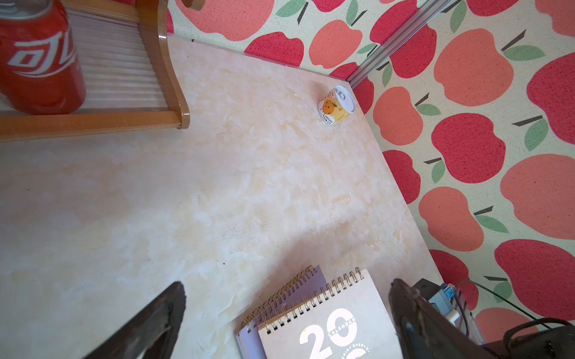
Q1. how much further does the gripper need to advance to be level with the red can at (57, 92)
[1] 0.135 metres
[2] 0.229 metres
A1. [1] 0.135 metres

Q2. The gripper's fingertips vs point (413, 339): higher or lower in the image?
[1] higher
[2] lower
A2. [1] higher

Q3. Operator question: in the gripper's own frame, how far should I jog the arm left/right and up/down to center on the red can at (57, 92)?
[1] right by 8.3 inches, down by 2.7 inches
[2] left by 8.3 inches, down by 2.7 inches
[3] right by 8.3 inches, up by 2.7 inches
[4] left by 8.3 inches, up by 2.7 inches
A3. [4] left by 8.3 inches, up by 2.7 inches

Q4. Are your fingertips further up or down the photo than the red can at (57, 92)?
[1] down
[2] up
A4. [1] down

